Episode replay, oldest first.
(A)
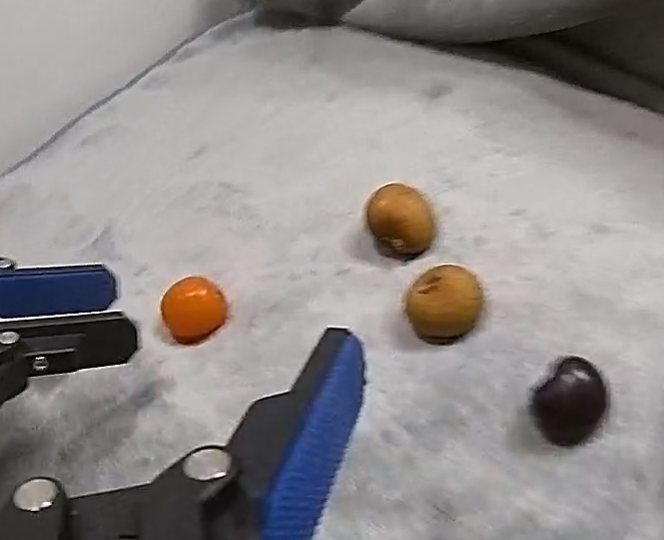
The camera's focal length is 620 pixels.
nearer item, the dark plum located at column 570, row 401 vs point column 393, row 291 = the dark plum located at column 570, row 401
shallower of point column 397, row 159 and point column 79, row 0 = point column 397, row 159
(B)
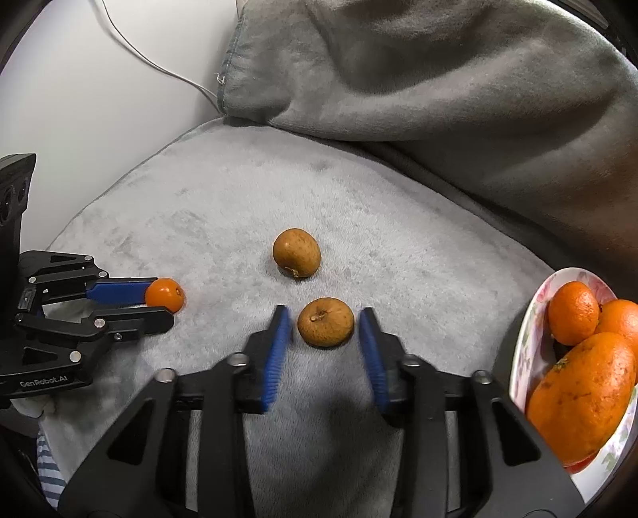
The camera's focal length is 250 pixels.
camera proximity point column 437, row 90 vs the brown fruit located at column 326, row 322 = the brown fruit located at column 326, row 322
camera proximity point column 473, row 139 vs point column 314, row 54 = point column 473, row 139
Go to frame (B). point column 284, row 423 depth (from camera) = 10 centimeters
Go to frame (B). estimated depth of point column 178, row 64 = 22 centimeters
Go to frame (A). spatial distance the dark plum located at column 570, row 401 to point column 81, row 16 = 42 centimeters
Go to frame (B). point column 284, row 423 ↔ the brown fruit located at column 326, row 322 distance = 6 centimeters
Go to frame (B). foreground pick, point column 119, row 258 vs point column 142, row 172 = point column 119, row 258
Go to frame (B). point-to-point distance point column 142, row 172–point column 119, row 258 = 15 centimeters
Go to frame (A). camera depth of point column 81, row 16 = 41 centimeters
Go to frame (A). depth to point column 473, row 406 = 19 centimeters
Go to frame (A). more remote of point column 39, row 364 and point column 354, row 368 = point column 39, row 364
